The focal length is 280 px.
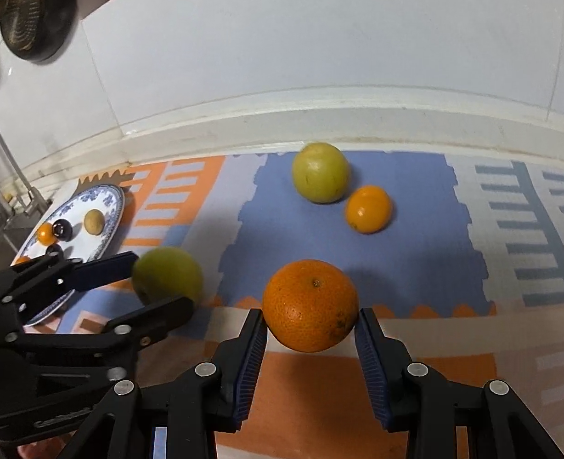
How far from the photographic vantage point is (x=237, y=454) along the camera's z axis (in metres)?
0.11

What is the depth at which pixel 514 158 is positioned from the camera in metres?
0.23

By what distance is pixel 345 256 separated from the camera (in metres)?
0.19

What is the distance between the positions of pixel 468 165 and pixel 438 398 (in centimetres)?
25.6

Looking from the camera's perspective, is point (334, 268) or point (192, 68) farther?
point (192, 68)

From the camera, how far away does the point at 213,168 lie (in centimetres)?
30.8

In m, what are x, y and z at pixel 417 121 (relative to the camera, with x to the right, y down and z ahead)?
(0.143, -0.119, 0.265)

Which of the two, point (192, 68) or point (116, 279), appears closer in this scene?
point (116, 279)

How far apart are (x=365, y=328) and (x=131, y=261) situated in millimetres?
160

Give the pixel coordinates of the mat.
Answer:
[559,337]

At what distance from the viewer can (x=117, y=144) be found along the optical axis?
36.8 cm

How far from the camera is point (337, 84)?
274 millimetres

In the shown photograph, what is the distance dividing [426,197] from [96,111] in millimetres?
460

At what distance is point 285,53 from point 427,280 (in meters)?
0.26

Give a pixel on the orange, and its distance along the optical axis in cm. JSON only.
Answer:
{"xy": [310, 305], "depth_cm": 10.1}

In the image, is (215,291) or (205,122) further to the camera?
(205,122)

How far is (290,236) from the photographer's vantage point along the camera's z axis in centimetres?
21.8

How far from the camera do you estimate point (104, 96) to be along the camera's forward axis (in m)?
0.32

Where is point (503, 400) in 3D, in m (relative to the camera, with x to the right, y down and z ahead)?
(0.057, 0.045, 0.047)
